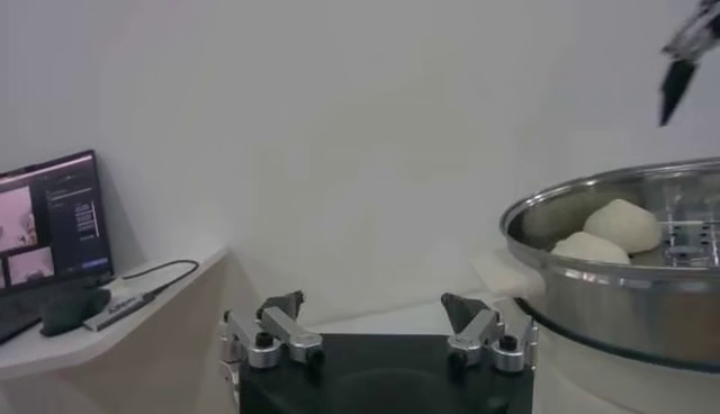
the point at column 136, row 33 camera distance: 0.68 m
the point at column 249, row 161 depth estimate: 0.70 m
true distance the point at column 249, row 161 to the point at column 136, row 33: 0.32 m
range to the point at column 36, row 253: 0.73 m
depth to the point at column 171, row 54: 0.68 m
farther one between the point at column 162, row 135 and the point at column 701, row 302: the point at column 162, row 135
the point at column 63, row 195 depth: 0.73 m
Euclidean distance the point at column 701, row 302 to the point at column 36, row 253: 1.00 m
